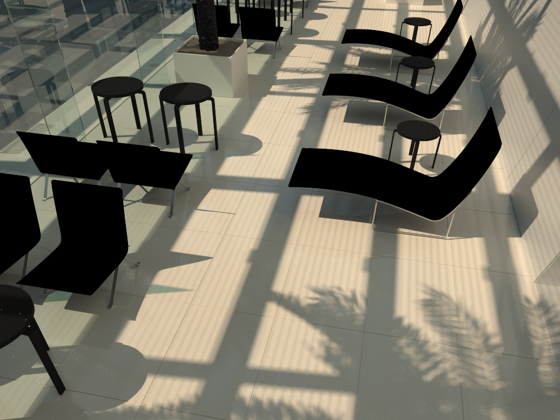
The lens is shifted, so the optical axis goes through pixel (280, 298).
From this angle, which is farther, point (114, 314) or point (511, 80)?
point (511, 80)

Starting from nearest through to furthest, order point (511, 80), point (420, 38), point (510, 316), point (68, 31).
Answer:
point (510, 316)
point (68, 31)
point (511, 80)
point (420, 38)

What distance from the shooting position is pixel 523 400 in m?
3.79

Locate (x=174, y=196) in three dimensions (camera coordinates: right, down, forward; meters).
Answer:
(-1.23, -1.19, 5.53)

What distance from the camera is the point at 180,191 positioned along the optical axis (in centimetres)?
595

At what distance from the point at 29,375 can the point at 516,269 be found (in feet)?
15.5

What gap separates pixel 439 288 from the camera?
473cm

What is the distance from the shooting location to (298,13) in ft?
39.6

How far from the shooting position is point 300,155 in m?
5.74

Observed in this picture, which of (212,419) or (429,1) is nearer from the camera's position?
(212,419)

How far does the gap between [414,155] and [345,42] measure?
165 inches

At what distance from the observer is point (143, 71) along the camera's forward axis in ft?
27.3

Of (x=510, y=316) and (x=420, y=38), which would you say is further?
(x=420, y=38)

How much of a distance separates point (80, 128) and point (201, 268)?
2.81 m

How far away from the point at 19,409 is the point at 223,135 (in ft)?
16.0

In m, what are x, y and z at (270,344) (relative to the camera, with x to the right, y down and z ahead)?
(-0.08, 0.40, 4.18)

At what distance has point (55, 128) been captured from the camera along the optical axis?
6.16m

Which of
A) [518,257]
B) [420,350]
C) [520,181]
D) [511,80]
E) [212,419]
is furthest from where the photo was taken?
[511,80]

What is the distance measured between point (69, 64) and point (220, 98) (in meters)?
2.49

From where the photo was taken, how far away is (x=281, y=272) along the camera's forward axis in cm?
488

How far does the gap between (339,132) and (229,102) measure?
6.69 ft

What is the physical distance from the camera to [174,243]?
5192 millimetres

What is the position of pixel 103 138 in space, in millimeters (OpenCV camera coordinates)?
(-2577, -2340, 6968)
